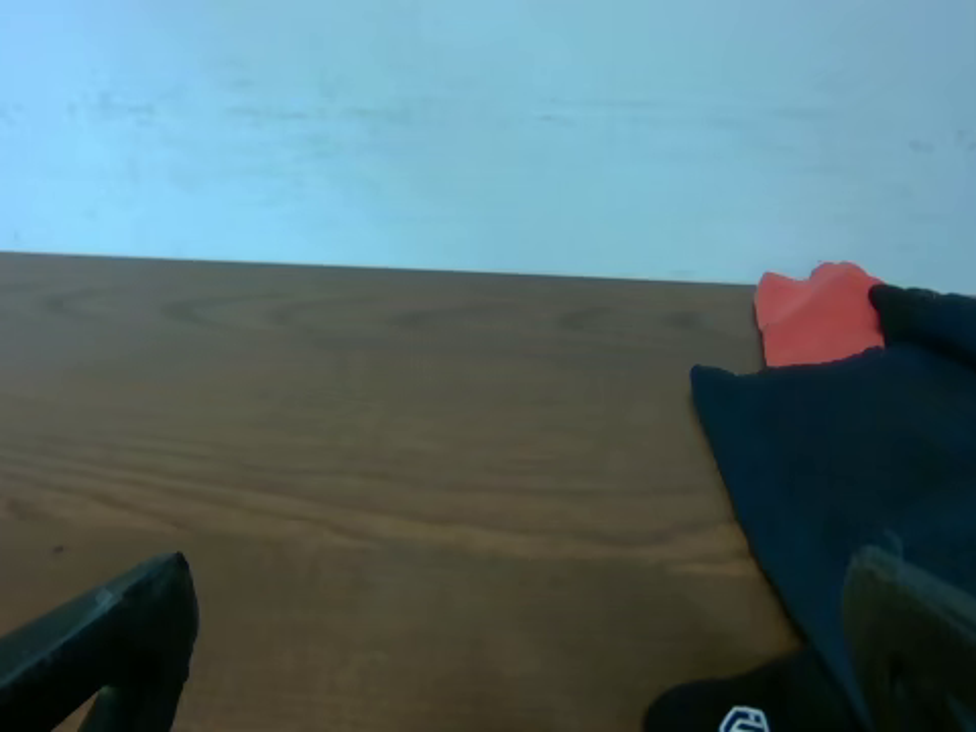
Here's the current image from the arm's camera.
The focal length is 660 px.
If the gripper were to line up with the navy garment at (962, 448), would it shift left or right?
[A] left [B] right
B
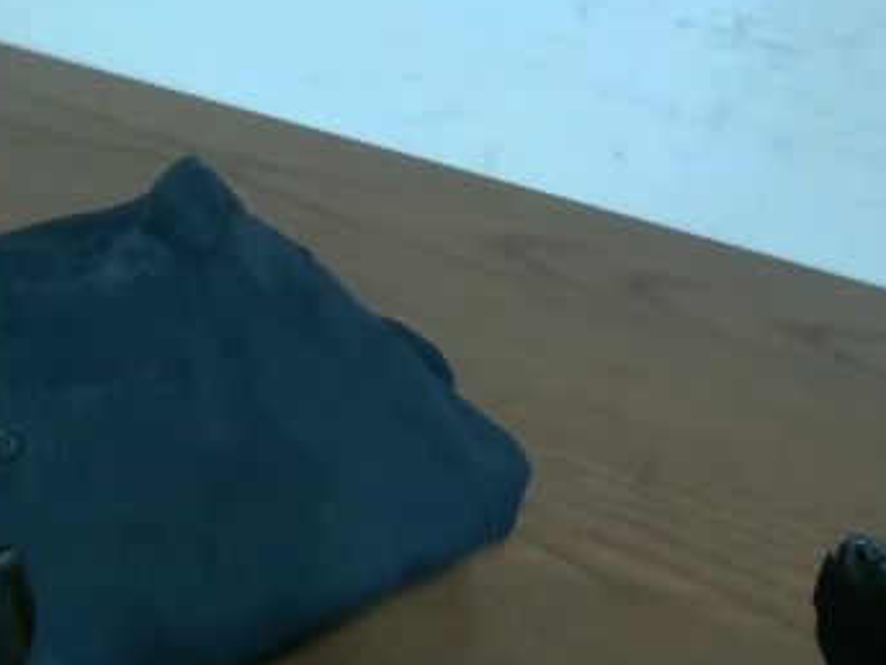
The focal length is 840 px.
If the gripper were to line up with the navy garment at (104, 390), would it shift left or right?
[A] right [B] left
B
